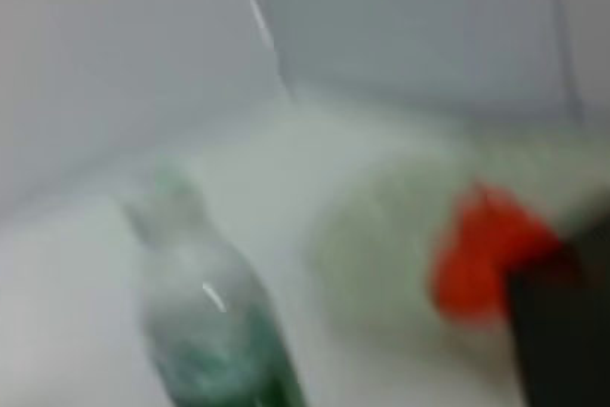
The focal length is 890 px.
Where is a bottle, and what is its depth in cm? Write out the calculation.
Pixel: (216, 348)
Edge pixels: (148, 348), (267, 299)
Size in pixels = sqrt((267 - 148)**2 + (348 - 299)**2) = 129 px
Physical size ~ 5.8 cm
Distance from the camera = focal length * physical size / size in pixels = 890 * 5.8 / 129 = 40.0 cm
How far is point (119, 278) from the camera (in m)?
0.730
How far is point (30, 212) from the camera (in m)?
0.903
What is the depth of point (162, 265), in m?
0.394
